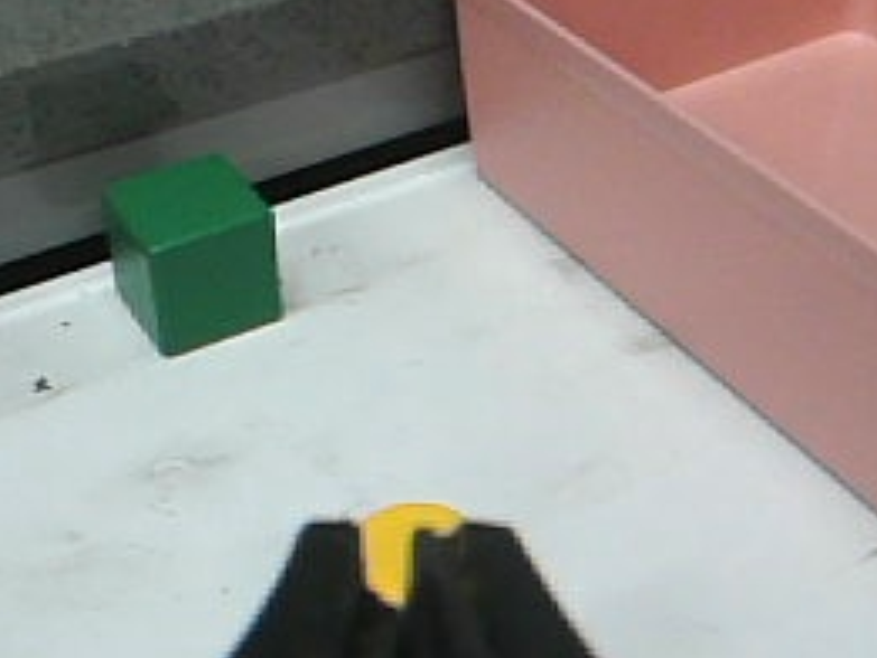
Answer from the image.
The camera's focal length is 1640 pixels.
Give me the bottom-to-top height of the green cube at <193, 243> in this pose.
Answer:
49 millimeters.
